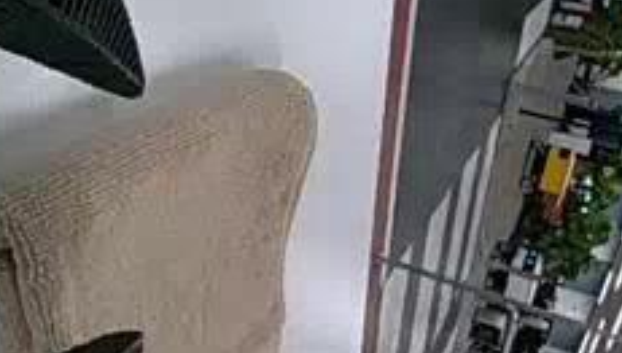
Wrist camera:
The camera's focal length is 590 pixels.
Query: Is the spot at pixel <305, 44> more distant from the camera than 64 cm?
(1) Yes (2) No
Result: (2)
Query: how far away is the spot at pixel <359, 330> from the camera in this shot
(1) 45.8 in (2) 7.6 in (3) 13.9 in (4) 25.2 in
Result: (4)
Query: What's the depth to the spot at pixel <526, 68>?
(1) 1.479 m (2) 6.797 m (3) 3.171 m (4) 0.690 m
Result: (2)
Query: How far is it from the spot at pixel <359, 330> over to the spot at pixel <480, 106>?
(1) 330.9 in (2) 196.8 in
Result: (2)
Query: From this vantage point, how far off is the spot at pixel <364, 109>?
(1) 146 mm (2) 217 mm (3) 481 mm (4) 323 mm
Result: (3)
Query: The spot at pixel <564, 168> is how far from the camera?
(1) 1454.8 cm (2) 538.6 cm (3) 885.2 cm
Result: (3)
